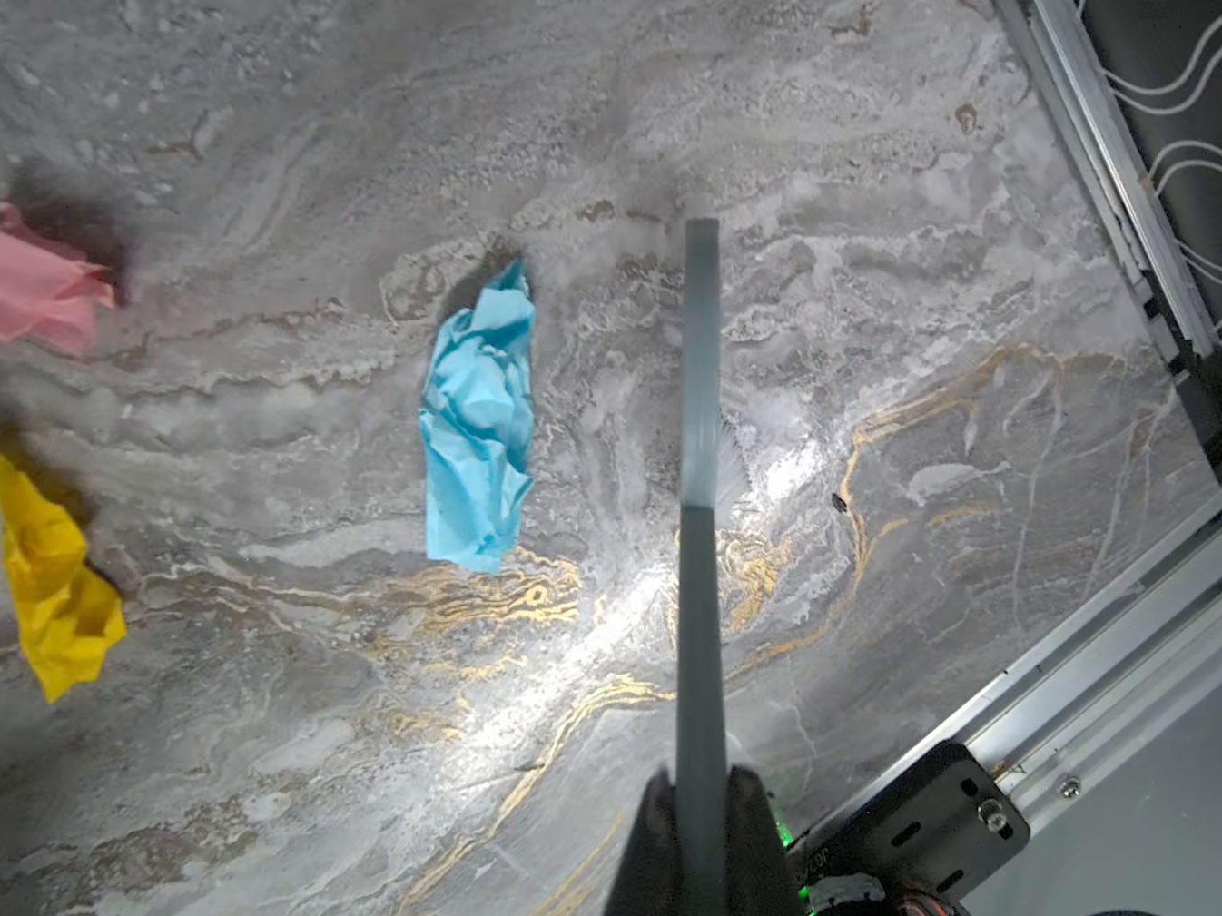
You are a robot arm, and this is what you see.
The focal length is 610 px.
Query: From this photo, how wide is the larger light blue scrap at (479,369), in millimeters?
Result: 35
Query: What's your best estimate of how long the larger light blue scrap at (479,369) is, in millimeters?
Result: 87
